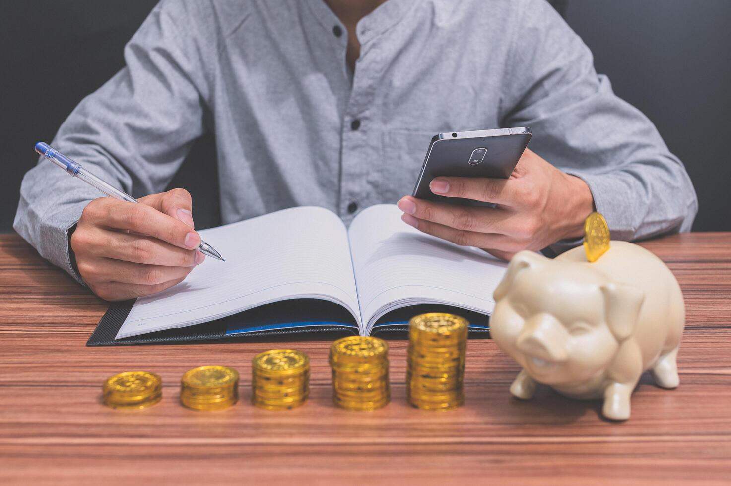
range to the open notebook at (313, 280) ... 25.9 inches
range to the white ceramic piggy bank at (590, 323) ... 20.1 inches
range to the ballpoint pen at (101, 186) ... 29.8 inches
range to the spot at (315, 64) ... 39.2 inches
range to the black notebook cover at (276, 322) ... 25.7 inches
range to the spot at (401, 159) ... 39.7 inches
